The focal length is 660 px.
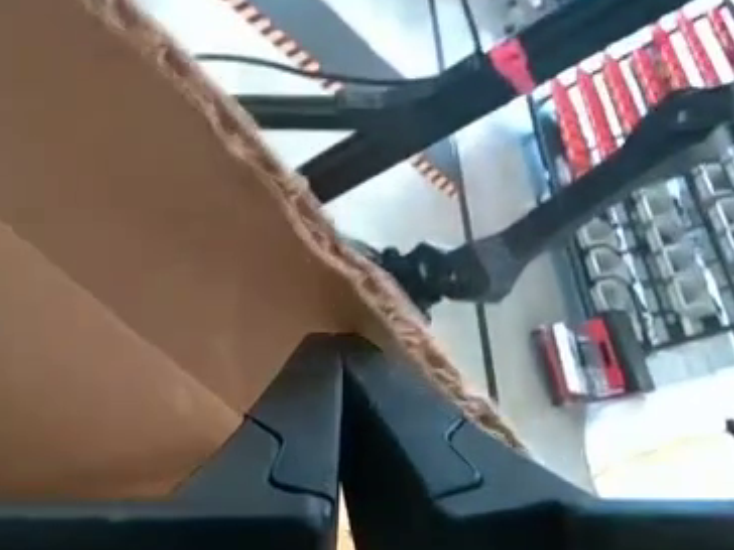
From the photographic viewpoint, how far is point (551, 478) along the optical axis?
65 millimetres

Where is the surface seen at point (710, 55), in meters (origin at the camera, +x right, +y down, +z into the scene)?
(1.554, -1.010, 3.179)

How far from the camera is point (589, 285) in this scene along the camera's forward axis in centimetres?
280.4

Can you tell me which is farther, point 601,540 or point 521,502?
point 521,502

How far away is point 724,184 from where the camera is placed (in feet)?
9.145

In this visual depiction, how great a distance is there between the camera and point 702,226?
2774 millimetres

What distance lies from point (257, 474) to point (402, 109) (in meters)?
0.448

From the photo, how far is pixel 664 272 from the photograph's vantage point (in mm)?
2758

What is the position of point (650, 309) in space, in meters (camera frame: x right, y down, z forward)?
(1.098, 0.132, 2.745)

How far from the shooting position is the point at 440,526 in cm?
5.9

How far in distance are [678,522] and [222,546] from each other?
2.4 cm

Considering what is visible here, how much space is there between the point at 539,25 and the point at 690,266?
2.553 metres

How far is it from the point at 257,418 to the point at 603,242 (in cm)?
303.3

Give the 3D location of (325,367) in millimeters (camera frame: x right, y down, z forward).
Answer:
(-6, 13, 90)

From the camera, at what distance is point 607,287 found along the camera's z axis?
9.111 ft

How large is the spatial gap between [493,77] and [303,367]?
1.353 feet

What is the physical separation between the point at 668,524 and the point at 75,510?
0.032m

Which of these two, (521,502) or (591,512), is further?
(521,502)

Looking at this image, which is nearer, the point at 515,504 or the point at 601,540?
the point at 601,540

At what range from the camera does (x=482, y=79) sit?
464 mm

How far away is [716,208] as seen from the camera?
2736 millimetres
